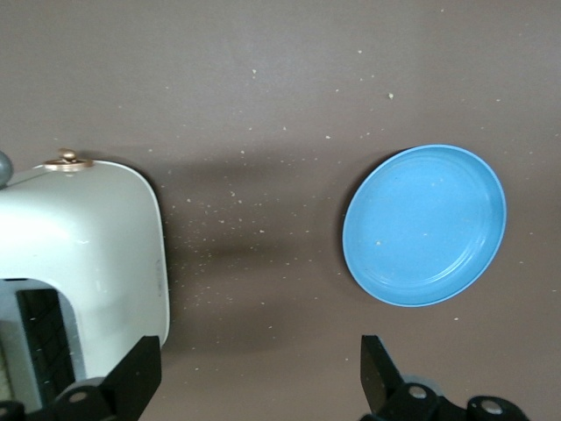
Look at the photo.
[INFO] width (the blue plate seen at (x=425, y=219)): 0.197 meters.
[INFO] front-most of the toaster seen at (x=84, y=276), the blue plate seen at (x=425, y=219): The toaster.
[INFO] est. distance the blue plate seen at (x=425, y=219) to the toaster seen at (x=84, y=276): 0.354 meters.
